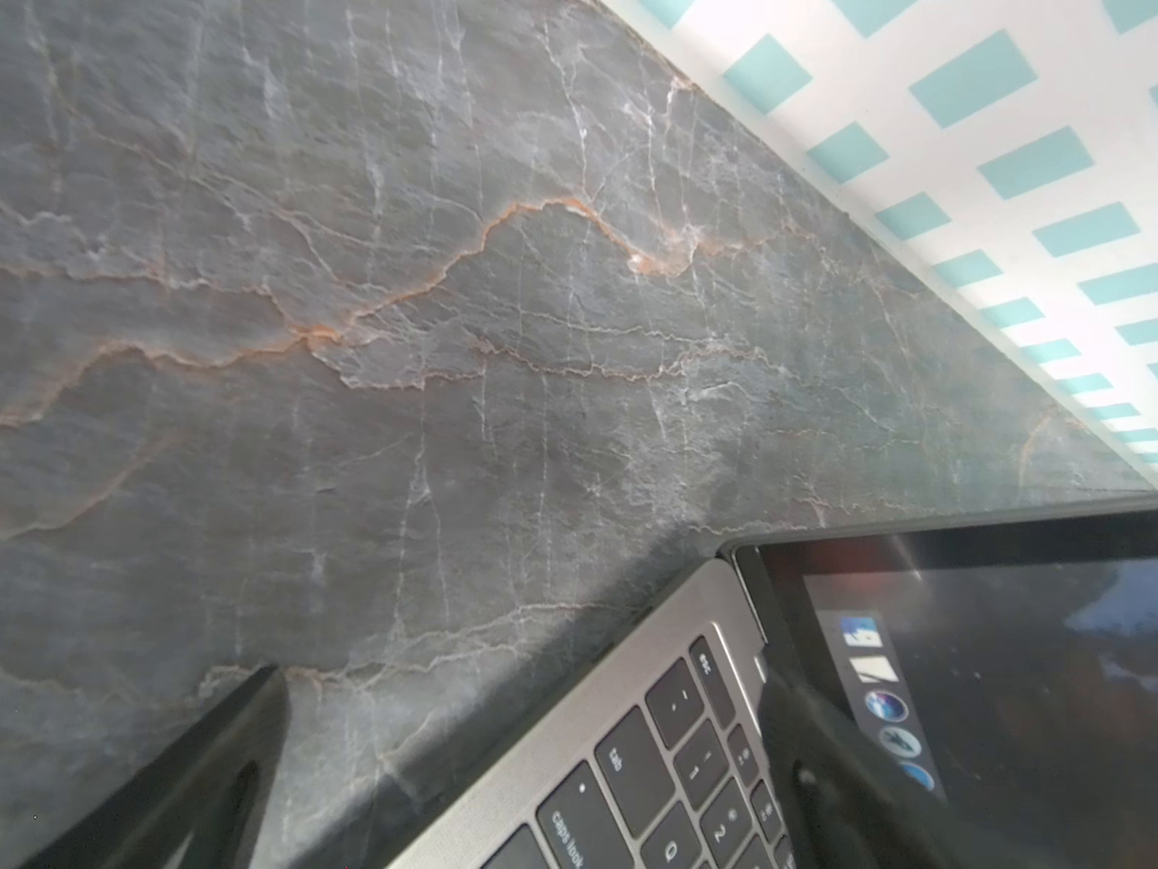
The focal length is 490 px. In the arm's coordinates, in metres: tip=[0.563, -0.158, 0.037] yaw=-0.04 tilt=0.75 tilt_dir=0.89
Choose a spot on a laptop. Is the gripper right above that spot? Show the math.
Laptop: at (999, 641)
Spot straight below the gripper: (472, 660)
Error right in the image ≈ 0.106 m
Error up in the image ≈ 0.004 m
Image right, in the arm's axes = (cos(yaw), sin(yaw)) = (cos(-0.04), sin(-0.04)) = (0.999, -0.040)
Image up, in the arm's axes = (-sin(yaw), cos(yaw)) = (0.040, 0.999)
Move = error right · image right + error up · image up = 0.106 · (0.999, -0.040) + 0.004 · (0.040, 0.999) = (0.106, 0.000) m
Goal = tip + move = (0.563, -0.158) + (0.106, 0.000) = (0.669, -0.158) m
Distance to move = √(0.106² + 0.000²) = 0.106 m
Lined up (within 0.02 m)? 0.106 ≥ 0.02, so no
